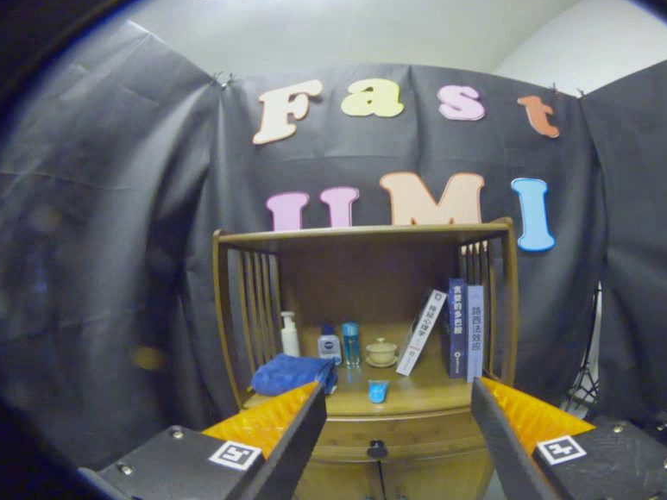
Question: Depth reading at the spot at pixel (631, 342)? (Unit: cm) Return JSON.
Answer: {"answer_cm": 57.0}

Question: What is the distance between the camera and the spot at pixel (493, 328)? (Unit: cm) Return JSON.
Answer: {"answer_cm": 49.5}

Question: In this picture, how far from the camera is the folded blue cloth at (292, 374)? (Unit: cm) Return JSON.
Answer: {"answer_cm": 53.2}

